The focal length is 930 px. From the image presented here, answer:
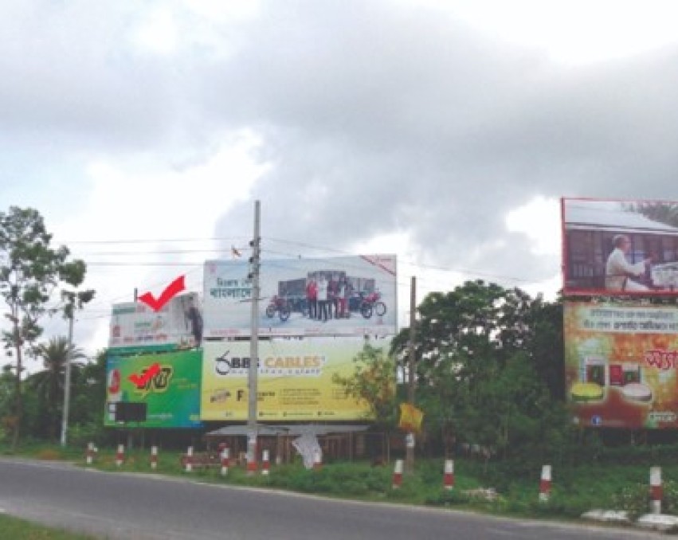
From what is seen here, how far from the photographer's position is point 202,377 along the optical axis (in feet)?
180

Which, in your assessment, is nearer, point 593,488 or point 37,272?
point 593,488

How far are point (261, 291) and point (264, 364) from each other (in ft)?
14.1

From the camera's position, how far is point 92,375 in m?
74.9

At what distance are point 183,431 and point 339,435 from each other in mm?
13381

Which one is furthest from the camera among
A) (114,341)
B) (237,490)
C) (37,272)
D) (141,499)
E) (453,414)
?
(114,341)

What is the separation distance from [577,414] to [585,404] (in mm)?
645

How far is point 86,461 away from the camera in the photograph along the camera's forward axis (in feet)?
143

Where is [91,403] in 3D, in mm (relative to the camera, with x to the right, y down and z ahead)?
(-19799, 10663, 74125)

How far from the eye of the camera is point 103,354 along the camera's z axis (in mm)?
76438

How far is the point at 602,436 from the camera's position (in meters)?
47.5

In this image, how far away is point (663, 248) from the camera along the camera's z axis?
145 feet

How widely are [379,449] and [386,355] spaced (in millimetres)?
5319

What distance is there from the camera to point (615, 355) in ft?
142

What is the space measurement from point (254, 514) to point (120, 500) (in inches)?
168

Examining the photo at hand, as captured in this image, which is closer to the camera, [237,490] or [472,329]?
[237,490]

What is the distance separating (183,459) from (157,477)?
8024mm

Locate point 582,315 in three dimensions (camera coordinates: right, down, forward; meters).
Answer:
(11.37, 2.14, 43.28)

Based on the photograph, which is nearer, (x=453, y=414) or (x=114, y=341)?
(x=453, y=414)

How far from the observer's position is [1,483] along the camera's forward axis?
24.5m

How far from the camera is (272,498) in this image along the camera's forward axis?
782 inches

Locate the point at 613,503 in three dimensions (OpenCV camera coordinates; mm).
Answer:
(4715, 4012, 15914)

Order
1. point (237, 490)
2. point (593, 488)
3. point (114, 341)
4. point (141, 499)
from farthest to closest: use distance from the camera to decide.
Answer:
point (114, 341) → point (593, 488) → point (237, 490) → point (141, 499)
